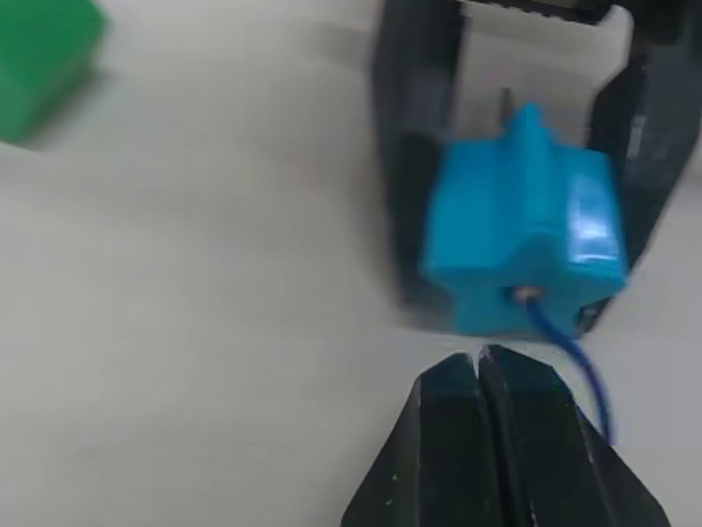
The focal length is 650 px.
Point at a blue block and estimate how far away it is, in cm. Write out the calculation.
Pixel: (525, 206)
Edges: (522, 108), (526, 329)
Size in the image = sqrt((526 - 522)^2 + (329 - 108)^2) = 221 px
True size: about 3.9 cm
Depth = focal length * true size / size in the image = 650 * 3.9 / 221 = 11.5 cm
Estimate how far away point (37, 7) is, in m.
0.130
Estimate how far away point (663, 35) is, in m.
0.121
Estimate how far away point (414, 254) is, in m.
0.121
